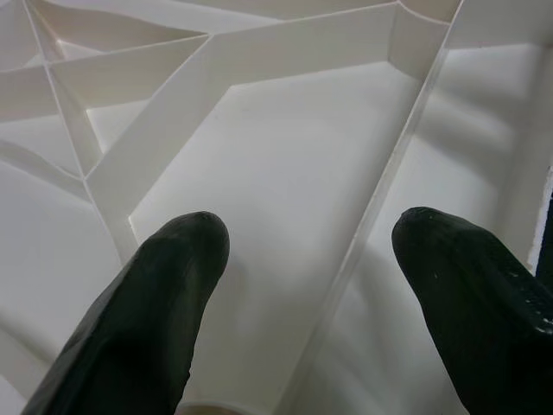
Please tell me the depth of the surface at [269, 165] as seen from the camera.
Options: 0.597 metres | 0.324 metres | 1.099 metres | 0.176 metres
0.176 metres
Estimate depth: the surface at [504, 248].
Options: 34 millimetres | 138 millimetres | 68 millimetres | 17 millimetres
68 millimetres
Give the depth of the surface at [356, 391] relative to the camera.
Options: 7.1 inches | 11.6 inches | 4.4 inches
4.4 inches
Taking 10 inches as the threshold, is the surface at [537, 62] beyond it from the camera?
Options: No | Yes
No
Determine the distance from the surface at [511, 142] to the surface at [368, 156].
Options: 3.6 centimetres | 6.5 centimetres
6.5 centimetres
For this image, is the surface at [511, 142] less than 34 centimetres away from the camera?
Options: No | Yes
Yes
